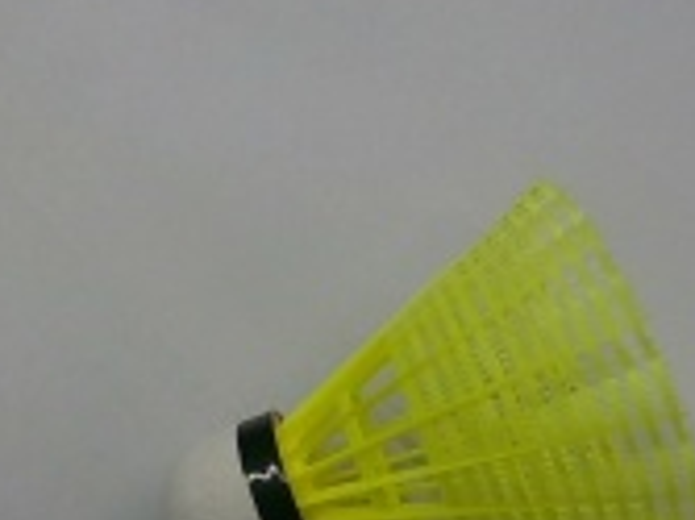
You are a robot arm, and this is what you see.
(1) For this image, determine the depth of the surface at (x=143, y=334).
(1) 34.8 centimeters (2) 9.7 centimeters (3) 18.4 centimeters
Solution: 3
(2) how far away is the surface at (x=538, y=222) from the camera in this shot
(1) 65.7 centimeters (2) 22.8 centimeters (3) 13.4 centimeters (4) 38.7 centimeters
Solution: 3
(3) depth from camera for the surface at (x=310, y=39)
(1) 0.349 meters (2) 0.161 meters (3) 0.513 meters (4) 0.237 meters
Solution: 4
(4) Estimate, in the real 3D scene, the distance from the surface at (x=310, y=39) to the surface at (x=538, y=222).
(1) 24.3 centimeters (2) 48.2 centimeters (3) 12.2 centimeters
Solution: 3
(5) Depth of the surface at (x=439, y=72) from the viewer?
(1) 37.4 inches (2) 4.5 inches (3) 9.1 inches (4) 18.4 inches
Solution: 3
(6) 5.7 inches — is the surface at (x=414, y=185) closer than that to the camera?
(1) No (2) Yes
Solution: 1
